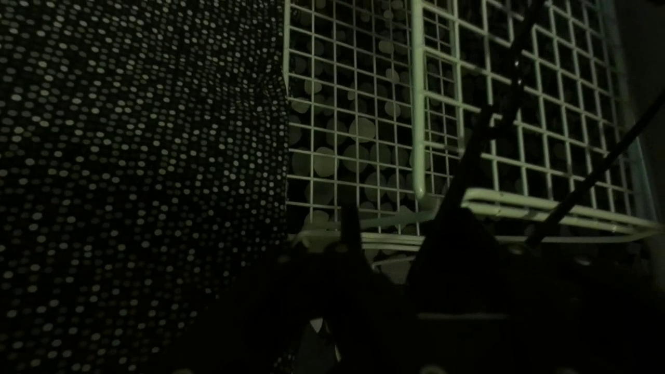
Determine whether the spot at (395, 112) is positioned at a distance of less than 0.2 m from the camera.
No
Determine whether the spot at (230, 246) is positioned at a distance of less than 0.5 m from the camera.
Yes
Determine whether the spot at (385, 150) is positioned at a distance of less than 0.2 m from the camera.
No
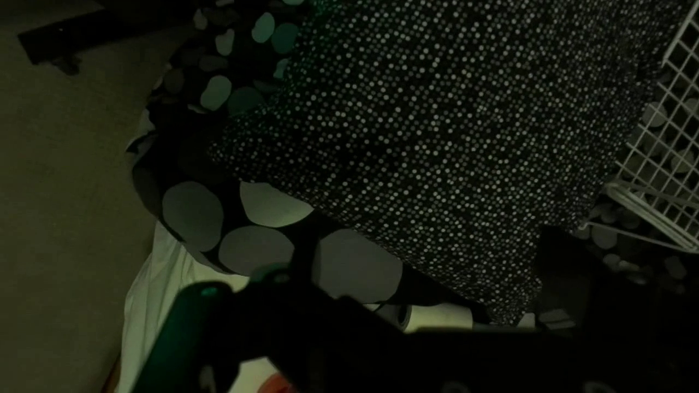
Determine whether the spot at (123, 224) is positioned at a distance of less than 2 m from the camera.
Yes
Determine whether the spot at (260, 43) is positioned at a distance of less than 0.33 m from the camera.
No
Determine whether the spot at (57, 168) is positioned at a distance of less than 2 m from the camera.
Yes
